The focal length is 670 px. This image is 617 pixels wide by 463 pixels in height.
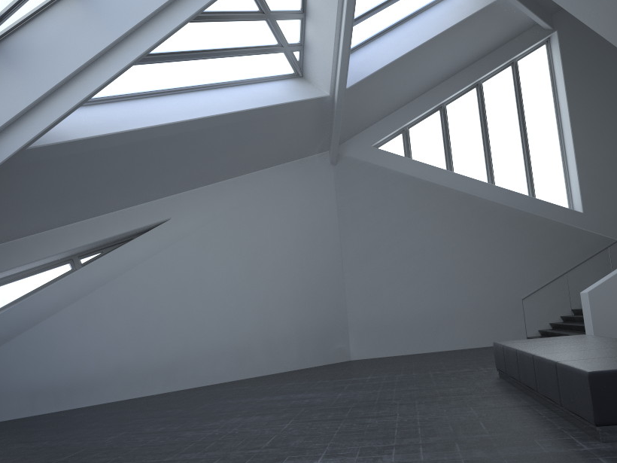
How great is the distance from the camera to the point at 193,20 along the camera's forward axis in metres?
13.7

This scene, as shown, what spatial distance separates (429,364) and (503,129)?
30.3ft

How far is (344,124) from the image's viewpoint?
1886 cm

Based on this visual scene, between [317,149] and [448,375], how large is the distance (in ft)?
28.3

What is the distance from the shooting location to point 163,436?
7.85 m

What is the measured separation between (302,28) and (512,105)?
26.4 ft

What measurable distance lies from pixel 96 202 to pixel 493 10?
41.1 feet

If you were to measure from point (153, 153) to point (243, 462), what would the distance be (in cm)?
883

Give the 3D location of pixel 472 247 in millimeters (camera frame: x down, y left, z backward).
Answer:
(464, -4812, -19519)

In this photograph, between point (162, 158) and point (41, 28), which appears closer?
point (41, 28)

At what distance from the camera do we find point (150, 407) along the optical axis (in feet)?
36.4

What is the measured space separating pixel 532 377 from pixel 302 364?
31.9 feet

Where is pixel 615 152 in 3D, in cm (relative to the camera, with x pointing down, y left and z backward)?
(-246, -958, -2059)

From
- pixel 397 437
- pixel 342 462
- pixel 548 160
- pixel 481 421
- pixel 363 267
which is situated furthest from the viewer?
pixel 548 160

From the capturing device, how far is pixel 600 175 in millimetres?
20411

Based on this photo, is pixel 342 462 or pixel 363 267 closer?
pixel 342 462

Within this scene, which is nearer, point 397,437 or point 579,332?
point 397,437

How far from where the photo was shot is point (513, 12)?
19.7 m

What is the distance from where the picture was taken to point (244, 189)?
16.4 m

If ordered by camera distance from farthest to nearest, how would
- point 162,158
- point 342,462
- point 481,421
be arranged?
point 162,158 → point 481,421 → point 342,462

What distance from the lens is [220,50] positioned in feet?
48.6

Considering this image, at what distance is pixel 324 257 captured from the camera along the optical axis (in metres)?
18.3

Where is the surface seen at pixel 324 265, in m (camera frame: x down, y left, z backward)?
(0.93, -0.45, -18.30)
